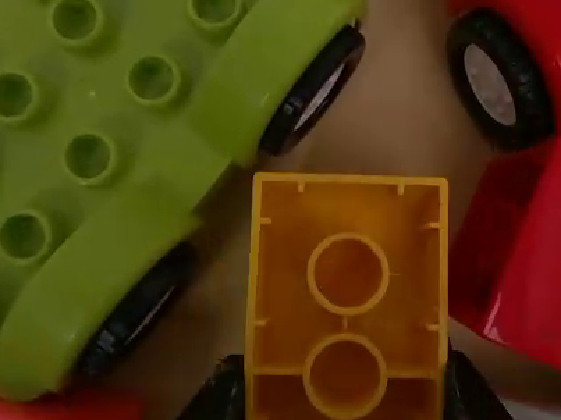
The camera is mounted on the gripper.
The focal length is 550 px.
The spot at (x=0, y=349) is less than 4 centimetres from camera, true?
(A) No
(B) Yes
A

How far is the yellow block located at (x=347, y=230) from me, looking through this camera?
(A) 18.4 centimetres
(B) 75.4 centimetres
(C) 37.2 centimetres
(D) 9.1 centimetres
D

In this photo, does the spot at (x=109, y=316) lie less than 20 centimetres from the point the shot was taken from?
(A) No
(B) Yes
B

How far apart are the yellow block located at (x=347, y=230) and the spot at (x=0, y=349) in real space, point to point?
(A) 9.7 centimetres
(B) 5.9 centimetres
B

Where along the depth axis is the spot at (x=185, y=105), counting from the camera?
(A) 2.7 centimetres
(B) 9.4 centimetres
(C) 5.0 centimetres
B

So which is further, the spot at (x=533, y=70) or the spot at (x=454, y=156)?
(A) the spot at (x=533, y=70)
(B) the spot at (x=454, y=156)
B

